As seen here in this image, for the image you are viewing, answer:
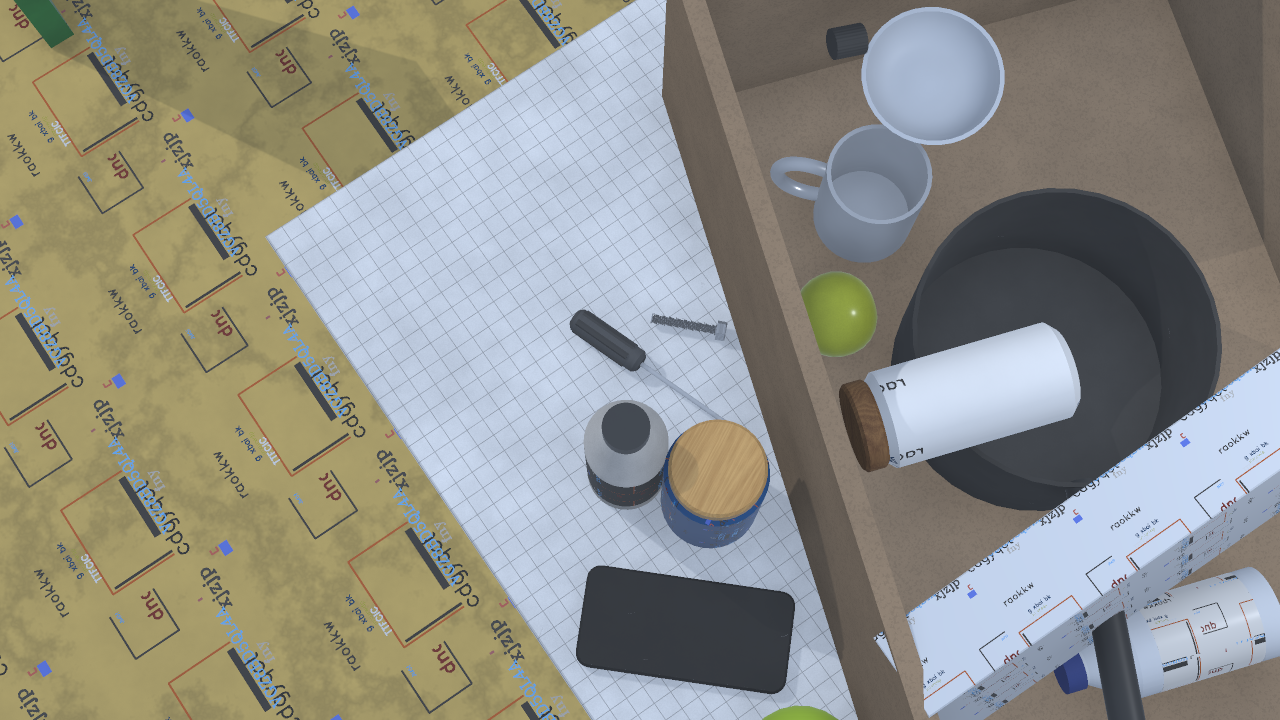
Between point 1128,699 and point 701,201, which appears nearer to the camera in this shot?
point 1128,699

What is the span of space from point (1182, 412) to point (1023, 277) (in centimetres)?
15.5

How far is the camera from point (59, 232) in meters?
2.24

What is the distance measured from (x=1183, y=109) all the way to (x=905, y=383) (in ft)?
1.27

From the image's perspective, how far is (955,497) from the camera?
47.41 inches

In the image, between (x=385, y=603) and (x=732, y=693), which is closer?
(x=732, y=693)

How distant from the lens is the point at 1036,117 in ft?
4.18

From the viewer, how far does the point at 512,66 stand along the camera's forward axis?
2.30m

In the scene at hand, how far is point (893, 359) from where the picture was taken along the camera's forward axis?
1.21 metres

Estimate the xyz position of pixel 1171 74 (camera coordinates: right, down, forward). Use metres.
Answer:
(0.395, -0.212, 1.282)

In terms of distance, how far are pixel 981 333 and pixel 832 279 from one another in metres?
0.12

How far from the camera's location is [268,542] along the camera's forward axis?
2142mm

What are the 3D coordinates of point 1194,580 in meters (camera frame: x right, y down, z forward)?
(0.383, 0.152, 1.191)

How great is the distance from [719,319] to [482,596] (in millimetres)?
979

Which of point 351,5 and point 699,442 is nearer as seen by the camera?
point 699,442

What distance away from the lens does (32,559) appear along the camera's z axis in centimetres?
213.6

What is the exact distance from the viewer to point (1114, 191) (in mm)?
1259
